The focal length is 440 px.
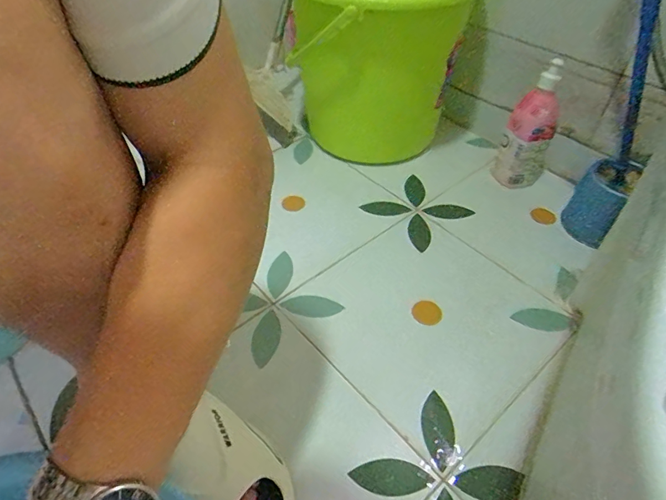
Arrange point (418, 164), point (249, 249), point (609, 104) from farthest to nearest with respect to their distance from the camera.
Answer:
1. point (418, 164)
2. point (609, 104)
3. point (249, 249)

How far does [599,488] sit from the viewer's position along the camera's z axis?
43.4 cm

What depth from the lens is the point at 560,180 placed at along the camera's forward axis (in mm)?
777

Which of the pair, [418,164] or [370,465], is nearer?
[370,465]

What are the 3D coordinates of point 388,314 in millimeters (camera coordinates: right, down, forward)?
(78, 89, 612)

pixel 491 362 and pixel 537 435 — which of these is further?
pixel 491 362

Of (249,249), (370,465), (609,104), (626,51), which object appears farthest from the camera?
(609,104)

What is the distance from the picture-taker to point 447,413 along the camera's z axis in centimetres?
51.3

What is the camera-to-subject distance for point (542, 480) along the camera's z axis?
45.2 cm

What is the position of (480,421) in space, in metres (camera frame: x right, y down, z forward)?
(0.169, 0.196, 0.504)

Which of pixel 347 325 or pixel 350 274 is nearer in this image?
pixel 347 325

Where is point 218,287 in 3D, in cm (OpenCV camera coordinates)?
(-6.9, 2.2, 26.4)

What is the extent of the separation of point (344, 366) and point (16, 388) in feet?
1.32

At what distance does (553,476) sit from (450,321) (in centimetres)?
21.1

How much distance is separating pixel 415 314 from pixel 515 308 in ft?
0.45

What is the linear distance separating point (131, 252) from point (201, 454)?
0.27 m

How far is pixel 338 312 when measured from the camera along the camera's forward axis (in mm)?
612

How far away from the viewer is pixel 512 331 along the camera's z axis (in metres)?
0.59

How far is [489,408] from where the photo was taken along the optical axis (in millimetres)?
515

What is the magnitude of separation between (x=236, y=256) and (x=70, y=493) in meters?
0.14

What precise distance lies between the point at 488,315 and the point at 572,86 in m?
0.43

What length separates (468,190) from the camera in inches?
31.11

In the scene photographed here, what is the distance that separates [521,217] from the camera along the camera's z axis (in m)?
0.74
